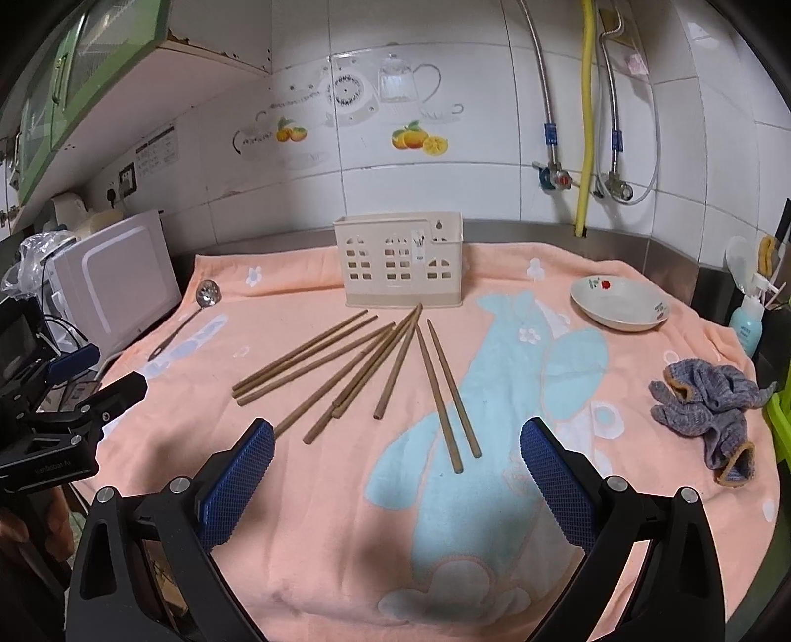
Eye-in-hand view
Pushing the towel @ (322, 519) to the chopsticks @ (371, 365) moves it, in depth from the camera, farther
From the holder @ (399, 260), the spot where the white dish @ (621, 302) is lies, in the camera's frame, 38.8 centimetres right, 5.5 centimetres down and 2.2 centimetres back.
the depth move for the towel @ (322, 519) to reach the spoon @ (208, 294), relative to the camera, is farther
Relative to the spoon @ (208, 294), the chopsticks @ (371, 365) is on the right in the image.
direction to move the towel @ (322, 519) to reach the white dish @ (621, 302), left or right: right
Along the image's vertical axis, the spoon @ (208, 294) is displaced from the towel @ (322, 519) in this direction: up.
